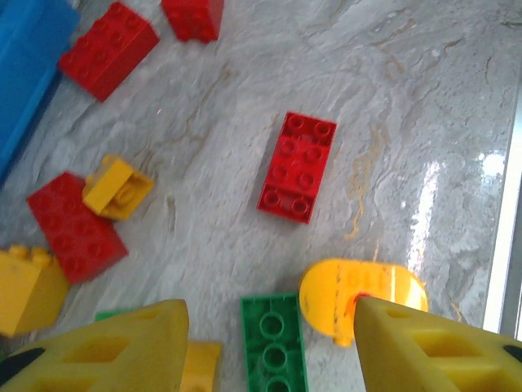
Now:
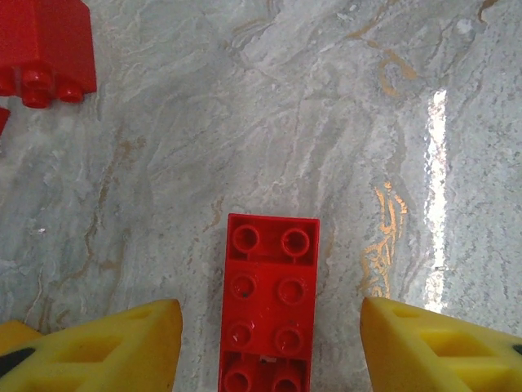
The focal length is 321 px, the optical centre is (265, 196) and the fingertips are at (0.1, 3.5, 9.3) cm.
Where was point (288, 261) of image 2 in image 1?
[315, 141]
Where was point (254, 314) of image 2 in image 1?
[290, 163]
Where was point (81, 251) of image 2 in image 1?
[182, 127]
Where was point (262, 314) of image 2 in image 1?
[295, 163]
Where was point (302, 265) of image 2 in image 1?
[322, 145]
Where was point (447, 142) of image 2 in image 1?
[415, 110]
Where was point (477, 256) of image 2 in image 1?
[421, 174]
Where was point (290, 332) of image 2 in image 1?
[308, 175]
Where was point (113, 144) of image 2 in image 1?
[219, 71]
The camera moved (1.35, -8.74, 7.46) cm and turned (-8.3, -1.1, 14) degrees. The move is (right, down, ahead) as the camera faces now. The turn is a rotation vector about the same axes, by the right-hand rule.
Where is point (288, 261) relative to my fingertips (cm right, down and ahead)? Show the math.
In image 1: (315, 141)
Lens distortion: small
Without the rotation = (315, 141) rotated by (8.3, 1.1, -14) degrees = (302, 80)
Shift in y = 80 - 261 = -181 px
Pixels from centre = 80 - 196 = -116 px
Depth = (focal length * move down - pixels from centre * move ahead) / shift = (321 * (-8.74) - (-116) * 7.46) / (-181) = (-2805.54 - (-865.36)) / (-181) = -1940.18 / (-181) = 10.7 cm
Right of the camera = (x - centre x) * depth / focal length = (288 - 265) * 10.7 / 321 = 0.8 cm
Down from the camera = (y - centre y) * depth / focal length = (261 - 196) * 10.7 / 321 = 2.2 cm
From the fingertips = (right, down, depth) - fingertips = (0.8, 2.2, 10.7) - (0.1, 3.5, 9.3) = (0.7, -1.3, 1.4) cm
Would the fingertips close on that exact spot? no
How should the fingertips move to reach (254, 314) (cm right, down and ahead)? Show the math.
In image 1: (290, 163)
Lens distortion: small
Without the rotation = (290, 163) rotated by (8.3, 1.1, -14) degrees = (282, 109)
Shift in y = 109 - 314 = -205 px
Pixels from centre = 109 - 196 = -87 px
Depth = (focal length * move down - pixels from centre * move ahead) / shift = (321 * (-8.74) - (-87) * 7.46) / (-205) = (-2805.54 - (-649.02)) / (-205) = -2156.52 / (-205) = 10.5 cm
Right of the camera = (x - centre x) * depth / focal length = (254 - 265) * 10.5 / 321 = -0.4 cm
Down from the camera = (y - centre y) * depth / focal length = (314 - 196) * 10.5 / 321 = 3.9 cm
From the fingertips = (right, down, depth) - fingertips = (-0.4, 3.9, 10.5) - (0.1, 3.5, 9.3) = (-0.5, 0.4, 1.2) cm
Would the fingertips close on that exact spot? maybe
